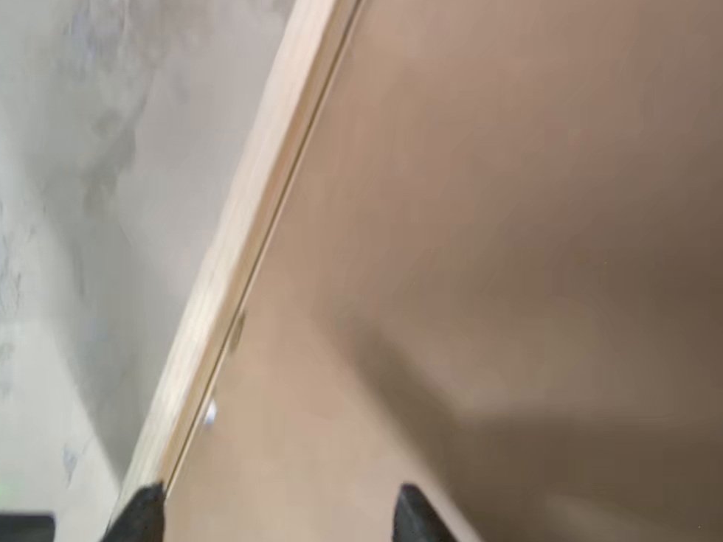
Between the spot at <322, 317> and the spot at <28, 374>, the one lying at greater depth is the spot at <28, 374>.
The scene depth at the spot at <322, 248> is 137 mm.
Seen from the camera, the spot at <712, 211> lies at a depth of 86 mm.
The spot at <311, 218> lies at roughly 140 mm from the camera.
From the lens, the spot at <644, 223> is about 91 mm away.
